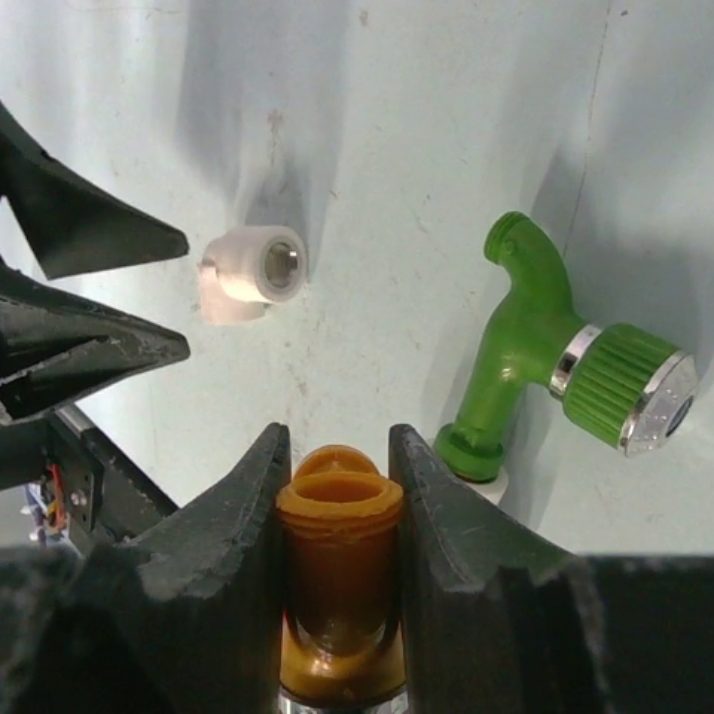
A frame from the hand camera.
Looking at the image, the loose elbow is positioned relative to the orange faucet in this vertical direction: up.
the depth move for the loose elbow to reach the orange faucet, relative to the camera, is closer
